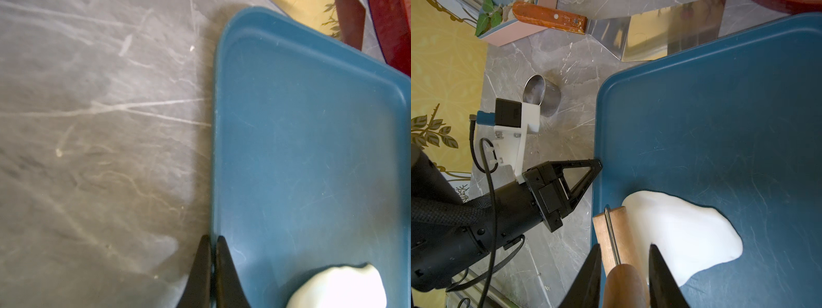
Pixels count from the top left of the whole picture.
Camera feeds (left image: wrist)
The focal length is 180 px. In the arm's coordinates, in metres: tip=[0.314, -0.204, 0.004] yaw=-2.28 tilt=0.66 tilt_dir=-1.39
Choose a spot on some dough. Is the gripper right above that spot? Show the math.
Dough: pixel (337, 288)
Where the gripper would land: (208, 243)
Gap right in the image ~ 0.105 m
Gap up in the image ~ -0.051 m
Image right, in the arm's axes = (cos(yaw), sin(yaw)) = (cos(-2.28), sin(-2.28)) = (-0.651, -0.759)
Image up, in the arm's axes = (-sin(yaw), cos(yaw)) = (0.759, -0.651)
Move = gap right * image right + gap up * image up = 0.105 * (-0.651, -0.759) + (-0.051) * (0.759, -0.651) = (-0.107, -0.046) m
Goal = tip + move = (0.314, -0.204) + (-0.107, -0.046) = (0.207, -0.250) m
Distance to move = sqrt((-0.107)**2 + (-0.046)**2) = 0.116 m
Lined up (within 0.02 m)? 0.116 >= 0.02, so no
